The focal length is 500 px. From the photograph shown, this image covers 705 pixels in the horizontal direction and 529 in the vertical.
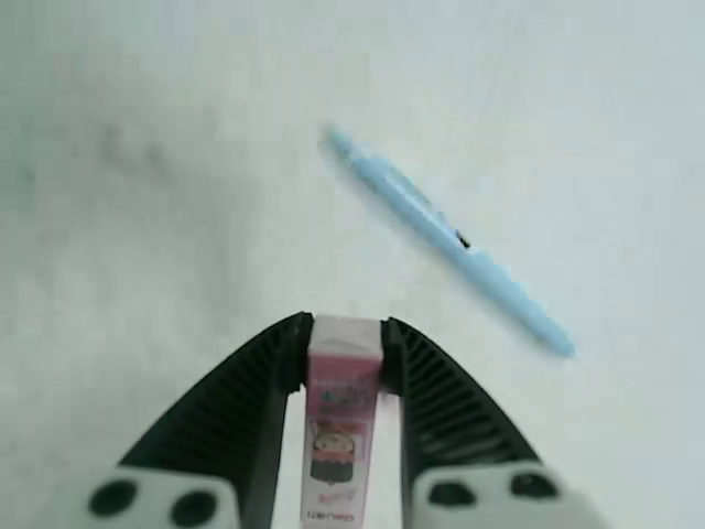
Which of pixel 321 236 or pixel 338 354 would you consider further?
pixel 321 236

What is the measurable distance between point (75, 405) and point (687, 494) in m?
0.287

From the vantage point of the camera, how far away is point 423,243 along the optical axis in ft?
0.729

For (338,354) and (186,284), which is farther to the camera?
(186,284)

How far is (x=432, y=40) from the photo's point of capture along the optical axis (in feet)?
0.715

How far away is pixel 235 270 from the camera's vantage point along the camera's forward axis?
207 mm

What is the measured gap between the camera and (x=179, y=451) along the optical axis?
3.36 inches

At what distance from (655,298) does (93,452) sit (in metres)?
0.262

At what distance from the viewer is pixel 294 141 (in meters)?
0.210

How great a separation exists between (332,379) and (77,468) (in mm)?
140

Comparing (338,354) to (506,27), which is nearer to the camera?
(338,354)

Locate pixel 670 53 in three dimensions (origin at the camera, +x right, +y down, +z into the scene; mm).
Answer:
(149, -103, 241)

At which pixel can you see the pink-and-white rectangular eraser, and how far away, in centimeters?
(343, 419), 12.5 centimeters

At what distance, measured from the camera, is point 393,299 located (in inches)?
8.64

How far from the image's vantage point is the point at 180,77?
200 mm

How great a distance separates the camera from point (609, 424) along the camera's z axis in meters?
0.241

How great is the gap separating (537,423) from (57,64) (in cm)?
25.3

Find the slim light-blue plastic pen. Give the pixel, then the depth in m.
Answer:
[446,236], 0.224 m

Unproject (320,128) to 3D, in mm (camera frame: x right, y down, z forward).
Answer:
(-19, -58, 212)
